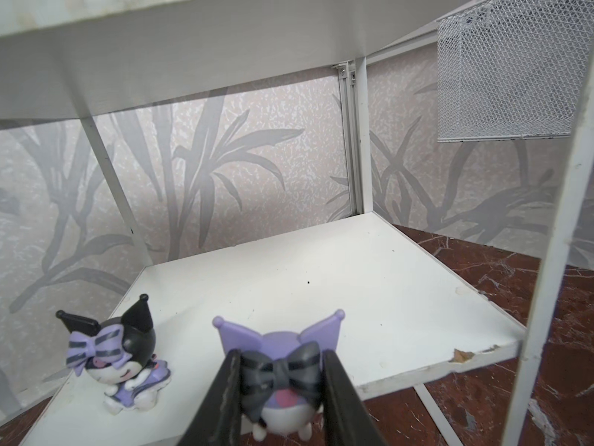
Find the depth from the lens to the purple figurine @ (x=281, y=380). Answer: 85mm, roughly.
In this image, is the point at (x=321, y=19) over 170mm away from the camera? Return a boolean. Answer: false
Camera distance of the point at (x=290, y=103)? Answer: The point at (x=290, y=103) sits about 586mm away.
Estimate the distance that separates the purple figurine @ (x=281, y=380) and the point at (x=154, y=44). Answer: Roughly 126mm in a straight line.
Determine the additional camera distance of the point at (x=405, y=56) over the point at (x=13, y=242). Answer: Approximately 223mm.
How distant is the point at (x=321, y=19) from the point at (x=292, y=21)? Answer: They're about 18mm apart.
